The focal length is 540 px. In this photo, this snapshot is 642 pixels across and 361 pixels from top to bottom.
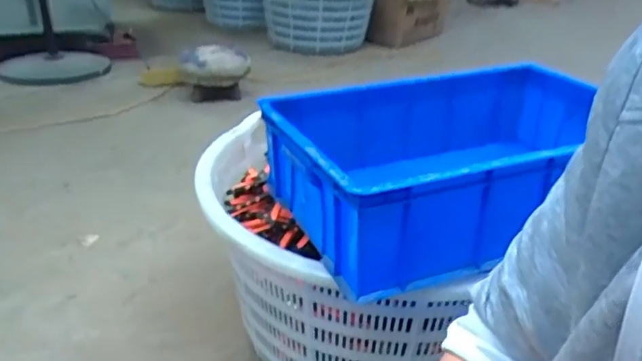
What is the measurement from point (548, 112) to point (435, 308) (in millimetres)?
427

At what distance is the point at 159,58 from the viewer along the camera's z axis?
201.3cm

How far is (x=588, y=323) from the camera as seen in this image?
0.832 feet

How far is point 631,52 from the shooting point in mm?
245

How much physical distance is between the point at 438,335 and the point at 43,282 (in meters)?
0.892

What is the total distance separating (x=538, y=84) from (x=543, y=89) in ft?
0.047

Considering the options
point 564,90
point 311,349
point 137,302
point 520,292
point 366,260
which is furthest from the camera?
point 137,302

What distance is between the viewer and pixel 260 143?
1.062 m

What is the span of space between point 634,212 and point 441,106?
687 mm

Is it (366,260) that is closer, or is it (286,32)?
(366,260)

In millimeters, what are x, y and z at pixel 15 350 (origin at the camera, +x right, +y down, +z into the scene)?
(-546, 304, 970)

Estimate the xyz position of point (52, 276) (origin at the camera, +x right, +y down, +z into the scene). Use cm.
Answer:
(-59.0, 21.1, 119.2)

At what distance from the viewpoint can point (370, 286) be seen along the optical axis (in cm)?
59.9

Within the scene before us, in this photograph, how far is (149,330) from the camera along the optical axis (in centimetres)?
99.7

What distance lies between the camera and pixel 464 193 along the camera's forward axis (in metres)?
0.584

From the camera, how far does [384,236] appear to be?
0.569 meters

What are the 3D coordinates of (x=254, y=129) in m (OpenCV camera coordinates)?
(-0.125, -0.096, 1.016)

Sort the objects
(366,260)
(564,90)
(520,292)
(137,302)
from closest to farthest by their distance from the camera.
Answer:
(520,292), (366,260), (564,90), (137,302)

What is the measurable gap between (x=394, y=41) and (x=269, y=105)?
177.2 cm

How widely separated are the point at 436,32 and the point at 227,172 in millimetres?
2136

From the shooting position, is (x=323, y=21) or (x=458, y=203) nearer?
(x=458, y=203)

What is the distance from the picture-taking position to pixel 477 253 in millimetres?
626

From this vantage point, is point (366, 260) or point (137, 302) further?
point (137, 302)
